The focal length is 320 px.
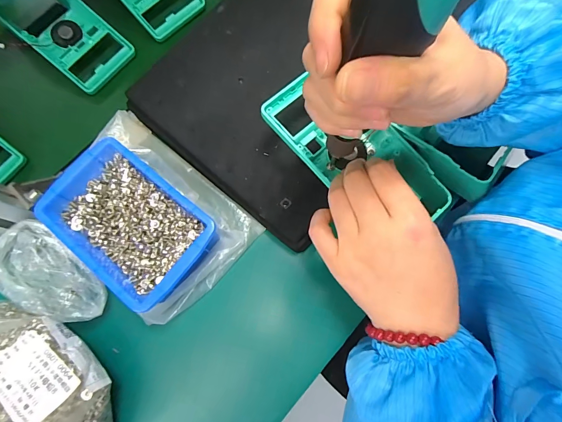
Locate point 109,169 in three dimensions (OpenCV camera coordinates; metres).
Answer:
(-0.170, -0.041, 0.319)

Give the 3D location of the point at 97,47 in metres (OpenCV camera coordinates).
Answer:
(-0.223, -0.199, 0.392)

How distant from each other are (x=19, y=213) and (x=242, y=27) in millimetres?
294

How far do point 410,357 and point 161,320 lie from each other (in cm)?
20.7

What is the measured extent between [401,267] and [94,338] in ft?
0.902

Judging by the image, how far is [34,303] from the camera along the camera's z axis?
28.4 cm

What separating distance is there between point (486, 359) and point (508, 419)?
0.037 m

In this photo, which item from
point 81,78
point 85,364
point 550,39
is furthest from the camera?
point 81,78

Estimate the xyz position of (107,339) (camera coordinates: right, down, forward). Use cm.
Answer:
(-16.3, 12.1, 30.4)

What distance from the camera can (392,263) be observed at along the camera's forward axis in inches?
8.56

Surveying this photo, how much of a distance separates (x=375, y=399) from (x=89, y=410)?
218 millimetres

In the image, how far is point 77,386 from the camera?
24.2 centimetres

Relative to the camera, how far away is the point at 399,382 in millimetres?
216

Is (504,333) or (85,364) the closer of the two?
(504,333)

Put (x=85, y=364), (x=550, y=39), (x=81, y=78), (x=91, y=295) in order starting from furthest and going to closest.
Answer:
(x=81, y=78), (x=91, y=295), (x=85, y=364), (x=550, y=39)

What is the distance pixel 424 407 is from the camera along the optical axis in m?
0.201

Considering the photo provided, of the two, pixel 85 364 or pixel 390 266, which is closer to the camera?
pixel 390 266

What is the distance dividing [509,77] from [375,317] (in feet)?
0.584

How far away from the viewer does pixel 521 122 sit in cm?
20.9

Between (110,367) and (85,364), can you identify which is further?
(110,367)

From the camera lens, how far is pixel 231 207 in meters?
0.324

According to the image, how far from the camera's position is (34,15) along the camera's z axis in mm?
437

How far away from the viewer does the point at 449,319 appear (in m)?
0.220
